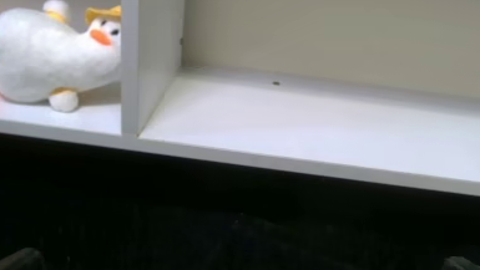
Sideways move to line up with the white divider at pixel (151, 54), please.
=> Left 90 mm.
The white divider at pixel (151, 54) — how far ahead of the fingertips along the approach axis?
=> 236 mm.
